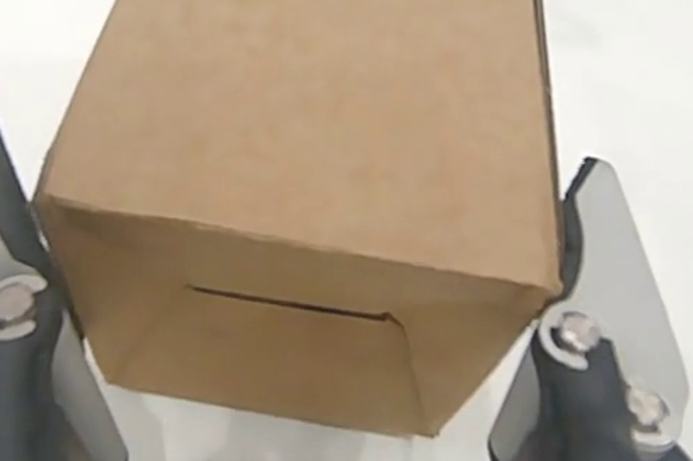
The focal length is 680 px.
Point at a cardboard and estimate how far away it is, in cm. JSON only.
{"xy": [298, 195], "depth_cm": 9.8}
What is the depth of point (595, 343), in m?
0.087
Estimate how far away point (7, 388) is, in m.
0.077
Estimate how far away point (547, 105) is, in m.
0.113
